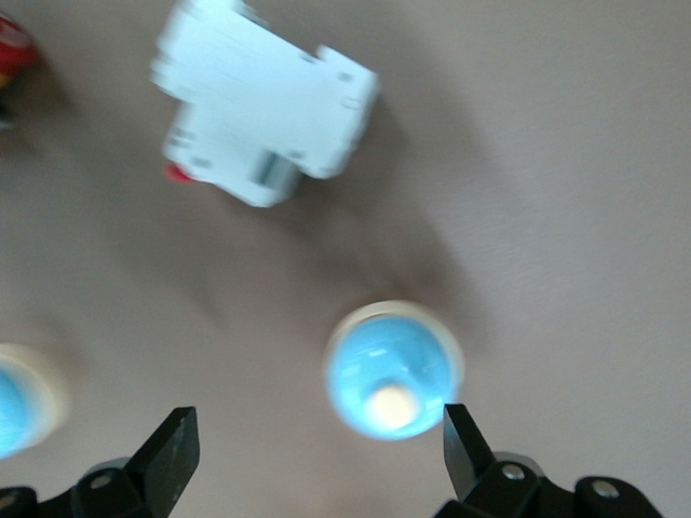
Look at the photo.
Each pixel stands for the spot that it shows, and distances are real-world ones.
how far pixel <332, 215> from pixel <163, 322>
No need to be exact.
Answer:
Roughly 11 cm
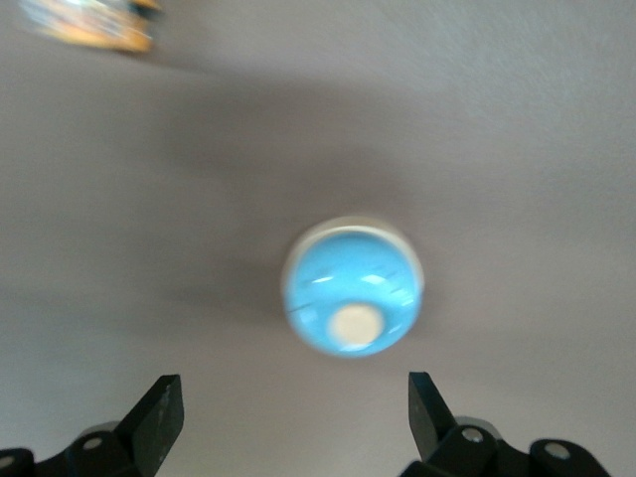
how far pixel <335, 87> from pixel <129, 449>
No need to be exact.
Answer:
Roughly 14 cm
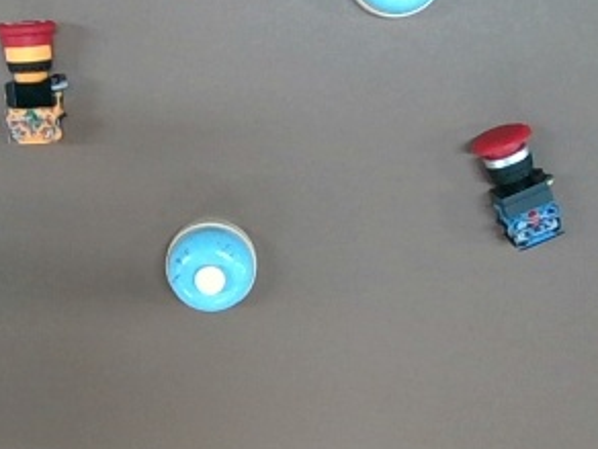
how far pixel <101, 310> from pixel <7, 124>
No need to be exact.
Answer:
Roughly 15 cm
